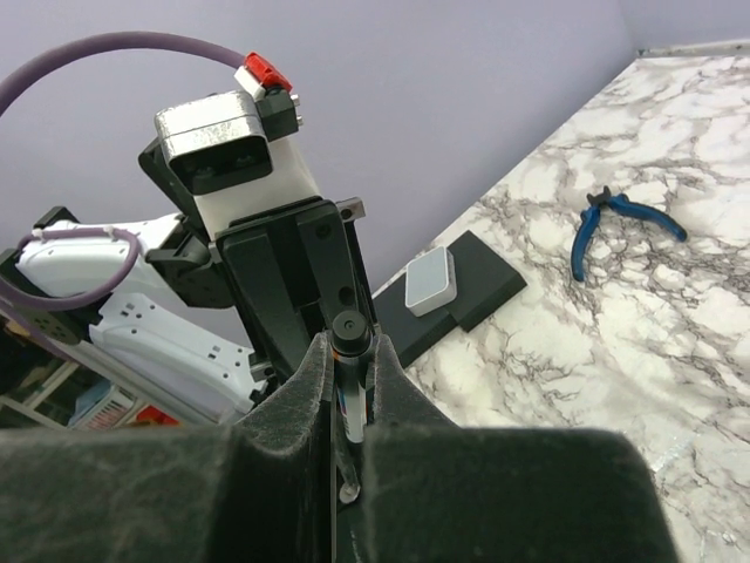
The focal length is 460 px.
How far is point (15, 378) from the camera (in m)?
2.10
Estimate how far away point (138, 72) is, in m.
0.61
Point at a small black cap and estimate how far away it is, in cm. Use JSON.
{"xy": [349, 329], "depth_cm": 11.4}
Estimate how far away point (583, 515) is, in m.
0.03
